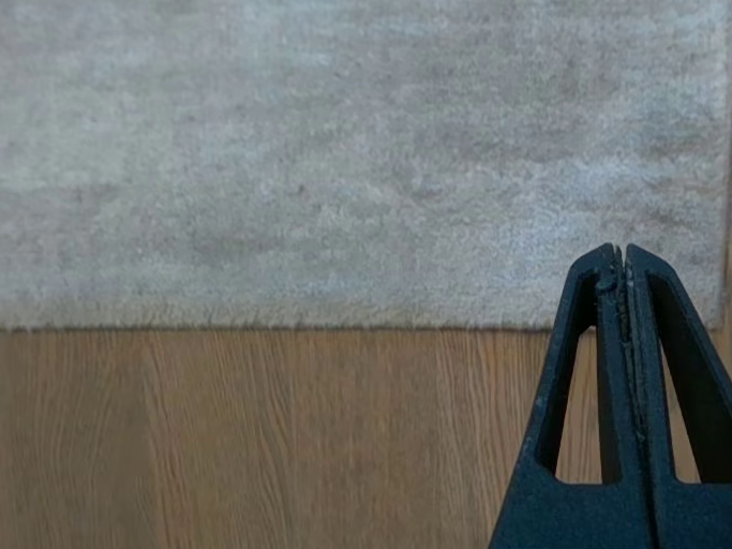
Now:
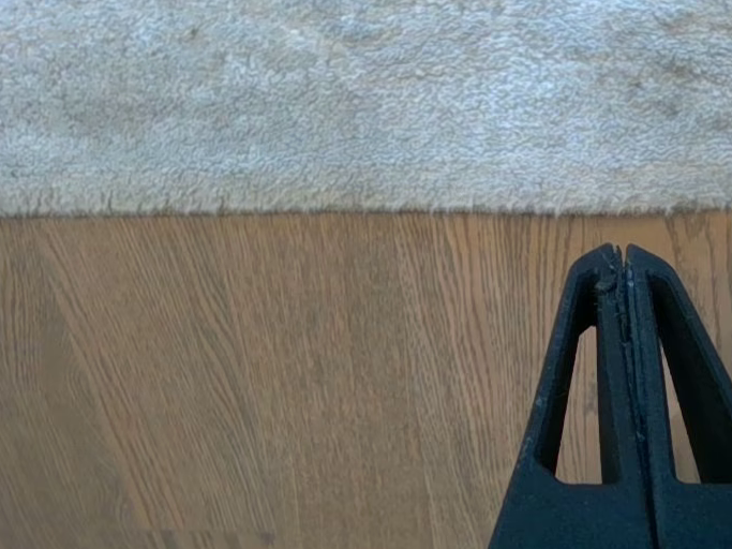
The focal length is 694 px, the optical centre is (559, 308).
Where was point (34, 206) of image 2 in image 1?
[149, 319]
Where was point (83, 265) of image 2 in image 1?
[174, 371]
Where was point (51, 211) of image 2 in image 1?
[161, 324]
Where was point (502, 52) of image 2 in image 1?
[530, 205]
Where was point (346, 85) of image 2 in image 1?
[410, 228]
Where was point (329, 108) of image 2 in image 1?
[395, 246]
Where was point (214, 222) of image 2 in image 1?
[291, 335]
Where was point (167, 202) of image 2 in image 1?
[256, 317]
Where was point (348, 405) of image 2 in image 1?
[380, 503]
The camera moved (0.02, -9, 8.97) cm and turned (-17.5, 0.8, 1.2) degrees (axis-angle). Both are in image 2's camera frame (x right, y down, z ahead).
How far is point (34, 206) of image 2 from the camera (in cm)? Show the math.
In image 1: (149, 319)
Lens distortion: small
Without the rotation = (149, 319) rotated by (17.5, -0.8, -1.2) degrees = (116, 110)
Shift in y = 110 - 206 = -96 px
Pixels from centre = 110 - 308 = -198 px
Depth = (focal length * move down - pixels from centre * move ahead) / shift = (694 * (-9) - (-198) * 8.97) / (-96) = (-6246 - (-1776.06)) / (-96) = -4469.94 / (-96) = 46.6 cm
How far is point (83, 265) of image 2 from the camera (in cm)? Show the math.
In image 1: (174, 371)
Lens distortion: small
Without the rotation = (174, 371) rotated by (17.5, -0.8, -1.2) degrees = (153, 165)
Shift in y = 165 - 265 = -100 px
Pixels from centre = 165 - 308 = -143 px
Depth = (focal length * move down - pixels from centre * move ahead) / shift = (694 * (-9) - (-143) * 8.97) / (-100) = (-6246 - (-1282.71)) / (-100) = -4963.29 / (-100) = 49.6 cm
